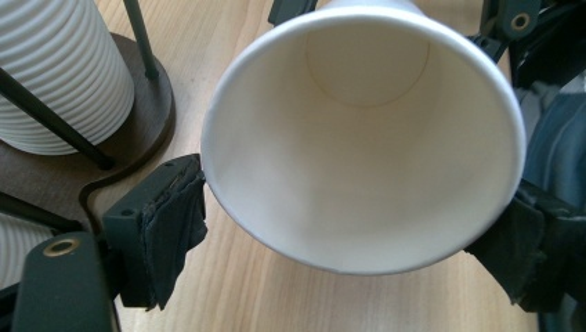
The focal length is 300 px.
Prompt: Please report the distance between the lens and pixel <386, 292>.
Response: 7.1 inches

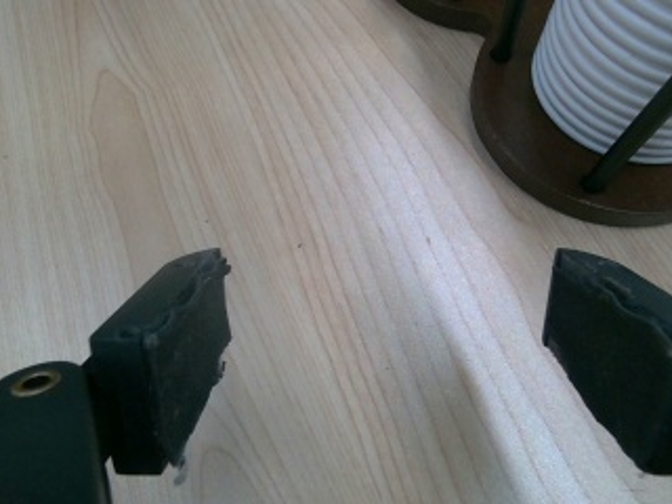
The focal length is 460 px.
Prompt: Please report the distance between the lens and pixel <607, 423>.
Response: 3.0 inches

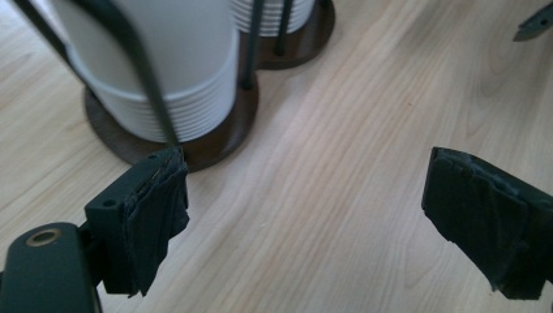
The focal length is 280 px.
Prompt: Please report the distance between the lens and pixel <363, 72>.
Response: 8.8 inches

